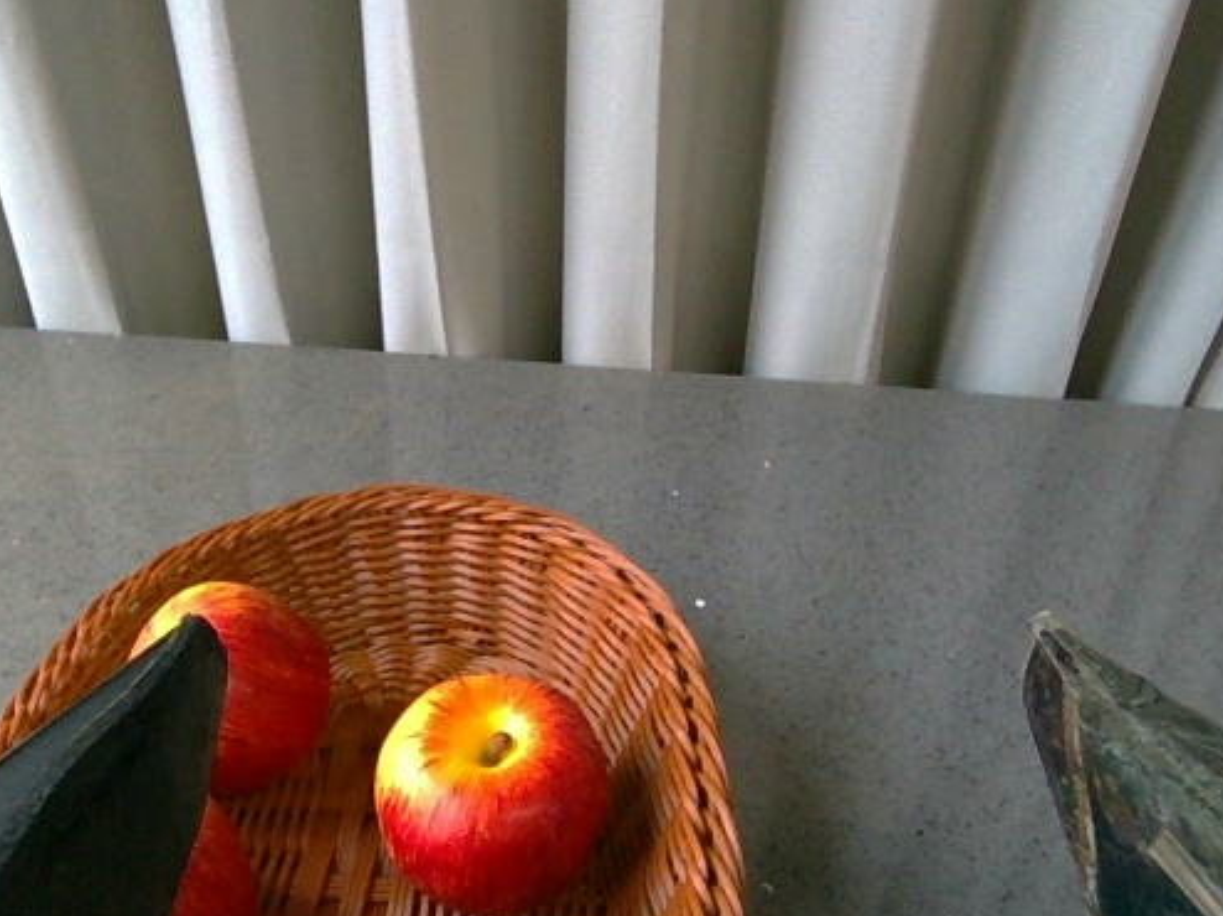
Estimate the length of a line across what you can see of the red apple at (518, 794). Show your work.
Real span ≈ 7.1 cm
Edges: (375, 794), (607, 794)
Span in the image = 607 − 375 = 232 px
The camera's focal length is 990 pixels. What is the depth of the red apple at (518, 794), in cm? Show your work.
Depth = focal length × real span / span in the image = 990 × 7.1 / 232 = 30.3 cm
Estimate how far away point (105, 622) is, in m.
0.368
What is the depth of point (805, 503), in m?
0.553
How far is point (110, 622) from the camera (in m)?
0.369
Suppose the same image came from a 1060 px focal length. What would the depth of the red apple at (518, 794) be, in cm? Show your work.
Depth = focal length × real span / span in the image = 1060 × 7.1 / 232 = 32.4 cm
